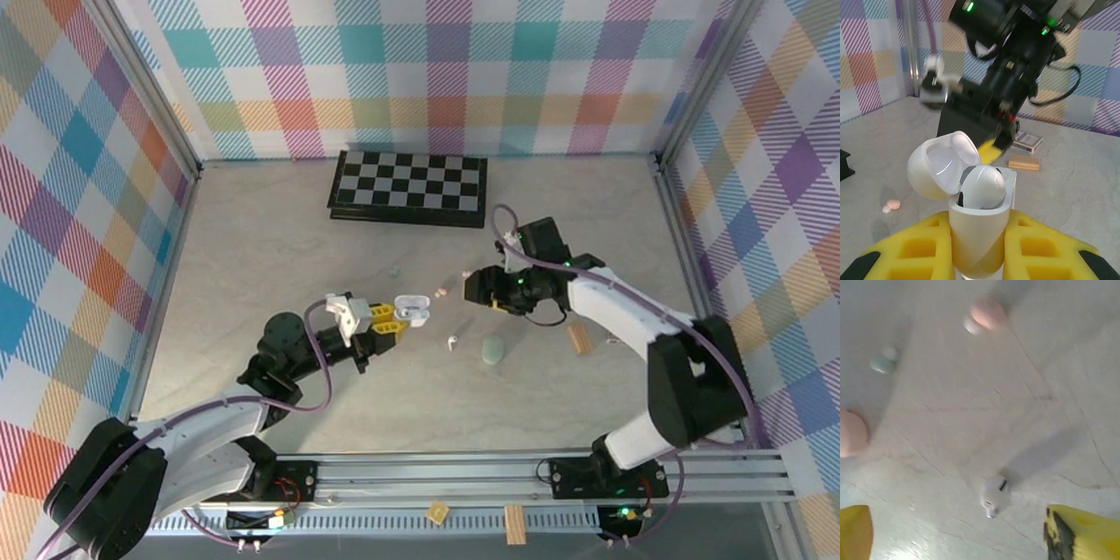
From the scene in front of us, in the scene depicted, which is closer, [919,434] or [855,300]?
[919,434]

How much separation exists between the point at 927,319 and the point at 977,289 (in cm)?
4.8

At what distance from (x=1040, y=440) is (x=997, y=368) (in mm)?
52

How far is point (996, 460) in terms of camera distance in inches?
8.03

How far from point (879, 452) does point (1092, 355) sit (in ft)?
0.669

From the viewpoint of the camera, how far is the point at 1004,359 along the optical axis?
0.618 feet

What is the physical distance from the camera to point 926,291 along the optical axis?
0.707 feet

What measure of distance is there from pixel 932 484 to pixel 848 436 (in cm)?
9.1

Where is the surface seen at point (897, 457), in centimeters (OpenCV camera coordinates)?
(-7.3, 3.4, 26.4)

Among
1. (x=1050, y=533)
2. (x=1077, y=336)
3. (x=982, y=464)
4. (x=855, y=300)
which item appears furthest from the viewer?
(x=855, y=300)

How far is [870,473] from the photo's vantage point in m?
0.293

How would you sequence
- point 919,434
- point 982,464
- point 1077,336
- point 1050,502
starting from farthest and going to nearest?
1. point 919,434
2. point 982,464
3. point 1050,502
4. point 1077,336

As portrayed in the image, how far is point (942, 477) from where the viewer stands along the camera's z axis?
0.773 ft

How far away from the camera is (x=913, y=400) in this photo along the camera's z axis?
242 millimetres

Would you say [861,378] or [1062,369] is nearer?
[1062,369]

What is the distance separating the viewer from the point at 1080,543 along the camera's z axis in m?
0.071

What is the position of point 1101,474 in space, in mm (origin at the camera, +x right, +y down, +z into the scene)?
(64, 29, 166)

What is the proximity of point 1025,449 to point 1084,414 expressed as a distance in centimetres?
4.2

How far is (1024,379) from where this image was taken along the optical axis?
183mm

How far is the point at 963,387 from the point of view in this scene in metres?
0.210

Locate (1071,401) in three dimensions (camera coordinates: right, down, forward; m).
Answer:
(0.050, -0.010, 0.169)

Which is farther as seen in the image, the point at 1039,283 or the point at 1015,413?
the point at 1015,413

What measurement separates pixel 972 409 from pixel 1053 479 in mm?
69
